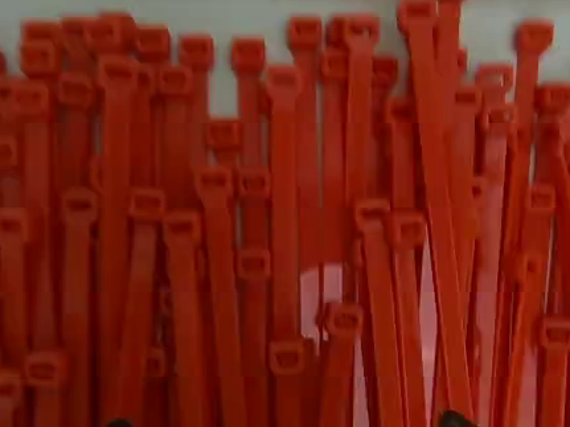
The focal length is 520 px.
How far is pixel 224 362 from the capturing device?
12.5cm

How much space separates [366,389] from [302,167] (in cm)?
6.0

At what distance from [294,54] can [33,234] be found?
0.269ft

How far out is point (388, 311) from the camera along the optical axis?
129 mm

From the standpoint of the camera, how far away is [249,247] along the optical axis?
0.133 metres

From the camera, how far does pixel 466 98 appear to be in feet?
0.456

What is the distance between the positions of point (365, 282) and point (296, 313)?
1.9 cm

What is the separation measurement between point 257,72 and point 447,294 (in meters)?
0.077

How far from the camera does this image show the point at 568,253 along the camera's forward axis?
0.141 m

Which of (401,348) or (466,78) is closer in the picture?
(401,348)

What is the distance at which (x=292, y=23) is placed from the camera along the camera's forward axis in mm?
143

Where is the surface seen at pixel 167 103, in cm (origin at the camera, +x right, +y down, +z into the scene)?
(-3.1, -2.9, 13.8)

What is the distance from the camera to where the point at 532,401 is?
0.137 meters

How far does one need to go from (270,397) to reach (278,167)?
0.059 meters

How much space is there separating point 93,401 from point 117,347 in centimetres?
1.4

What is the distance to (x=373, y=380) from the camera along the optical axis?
129 mm

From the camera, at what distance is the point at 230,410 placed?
0.406ft

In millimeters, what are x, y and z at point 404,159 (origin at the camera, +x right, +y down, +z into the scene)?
(31, -14, 137)

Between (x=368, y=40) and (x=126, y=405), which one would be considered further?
(x=368, y=40)

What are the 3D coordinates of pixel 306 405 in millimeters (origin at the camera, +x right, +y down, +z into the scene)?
(5, 50, 130)
